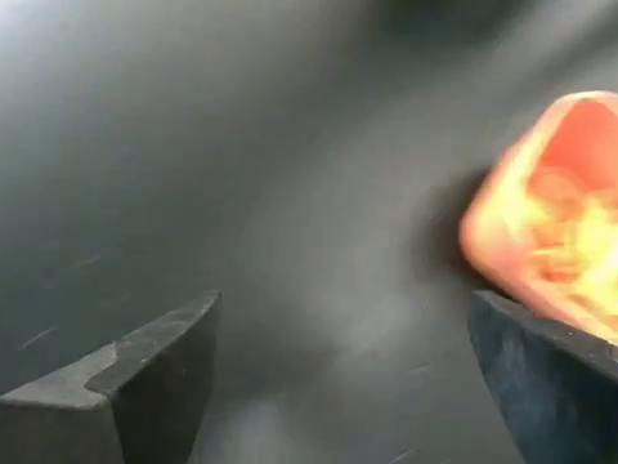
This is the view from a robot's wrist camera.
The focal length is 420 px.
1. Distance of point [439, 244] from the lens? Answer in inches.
9.4in
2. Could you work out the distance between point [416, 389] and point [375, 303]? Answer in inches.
1.9in
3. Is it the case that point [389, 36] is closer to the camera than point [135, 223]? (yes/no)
no
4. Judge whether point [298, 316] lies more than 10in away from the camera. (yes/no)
no
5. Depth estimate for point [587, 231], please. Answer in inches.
9.1in
